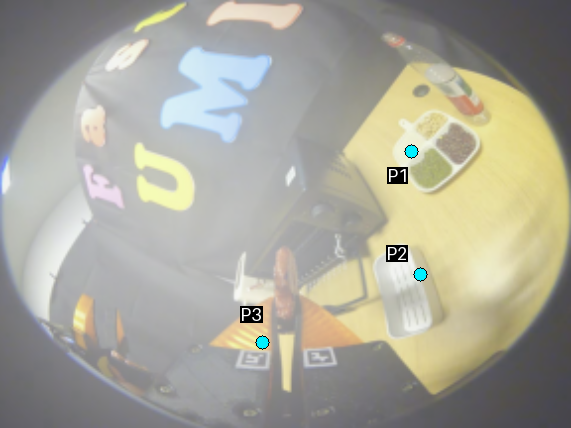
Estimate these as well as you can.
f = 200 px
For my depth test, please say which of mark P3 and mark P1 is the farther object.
mark P1
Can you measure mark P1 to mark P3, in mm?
371
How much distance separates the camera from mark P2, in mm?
192
